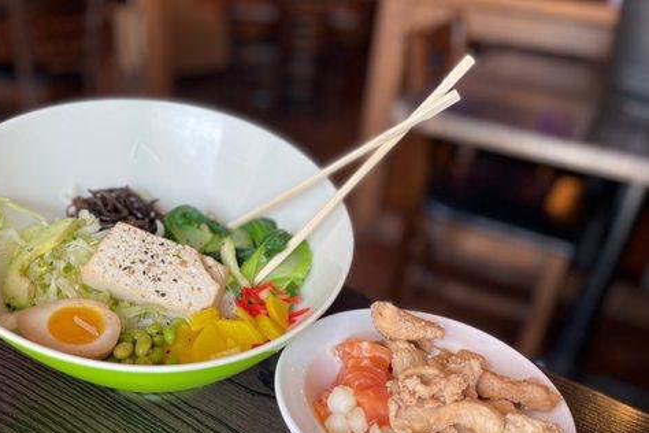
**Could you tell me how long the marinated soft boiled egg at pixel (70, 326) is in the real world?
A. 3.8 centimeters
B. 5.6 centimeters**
B

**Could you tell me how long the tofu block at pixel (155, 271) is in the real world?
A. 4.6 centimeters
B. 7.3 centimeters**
B

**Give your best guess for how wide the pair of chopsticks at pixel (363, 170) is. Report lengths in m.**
0.014 meters.

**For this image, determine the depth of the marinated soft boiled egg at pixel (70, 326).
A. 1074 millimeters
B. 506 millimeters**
B

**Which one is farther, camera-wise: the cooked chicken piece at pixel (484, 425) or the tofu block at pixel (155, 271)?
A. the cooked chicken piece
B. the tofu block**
B

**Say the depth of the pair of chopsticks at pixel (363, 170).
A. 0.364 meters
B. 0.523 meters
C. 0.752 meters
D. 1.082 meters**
B

